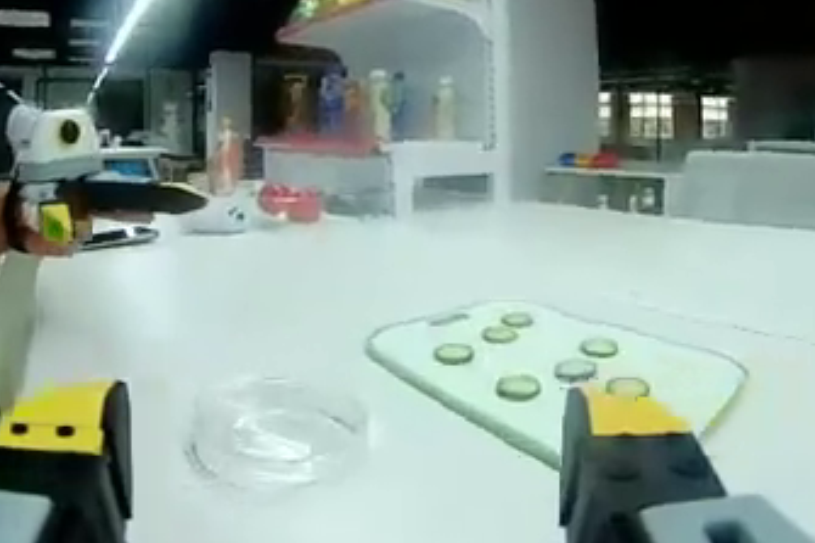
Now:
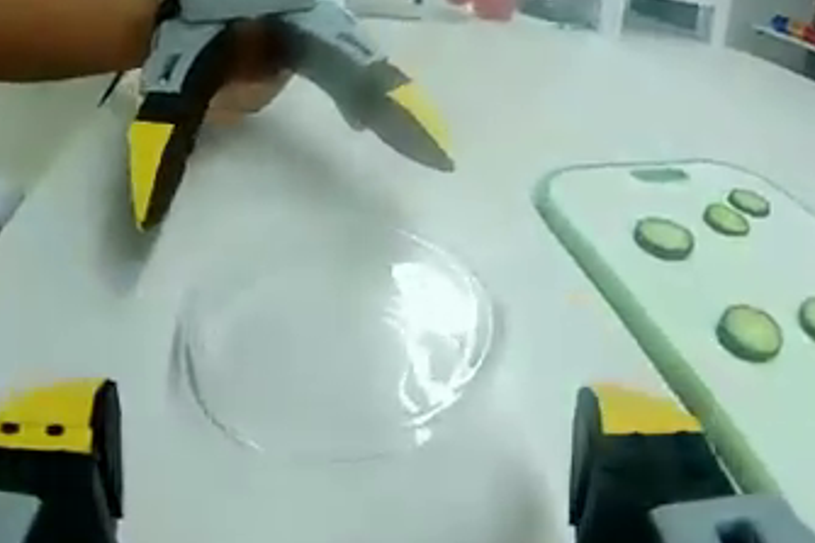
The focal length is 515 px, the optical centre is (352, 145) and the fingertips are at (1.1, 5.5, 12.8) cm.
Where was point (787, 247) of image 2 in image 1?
[545, 338]
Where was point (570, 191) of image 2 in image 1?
[387, 341]
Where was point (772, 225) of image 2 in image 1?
[534, 329]
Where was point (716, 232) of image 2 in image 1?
[491, 343]
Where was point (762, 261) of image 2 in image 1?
[526, 350]
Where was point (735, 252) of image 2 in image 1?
[507, 349]
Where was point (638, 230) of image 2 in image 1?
[436, 353]
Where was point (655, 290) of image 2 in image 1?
[451, 381]
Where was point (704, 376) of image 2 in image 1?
[495, 415]
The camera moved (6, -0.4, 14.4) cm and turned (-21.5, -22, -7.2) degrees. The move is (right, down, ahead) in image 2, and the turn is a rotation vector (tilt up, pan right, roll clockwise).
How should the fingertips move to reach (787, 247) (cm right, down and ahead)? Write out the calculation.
In image 1: (545, 338)
Lens distortion: too large to triangulate
Depth by eye ~ 20.5 cm
Right of the camera ~ 24.0 cm
Down from the camera ~ 5.6 cm
From the fingertips = (right, down, depth) - fingertips = (24.0, 5.6, 20.5) - (1.1, 5.5, 12.8) = (22.9, 0.1, 7.7) cm
Would closing now pinch that exact spot? no
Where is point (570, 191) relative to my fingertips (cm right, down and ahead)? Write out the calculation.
In image 1: (387, 341)
Lens distortion: too large to triangulate
Depth by eye ~ 26.4 cm
Right of the camera ~ 11.9 cm
Down from the camera ~ 2.5 cm
From the fingertips = (right, down, depth) - fingertips = (11.9, 2.5, 26.4) - (1.1, 5.5, 12.8) = (10.8, -3.0, 13.6) cm
Would closing now pinch that exact spot? no
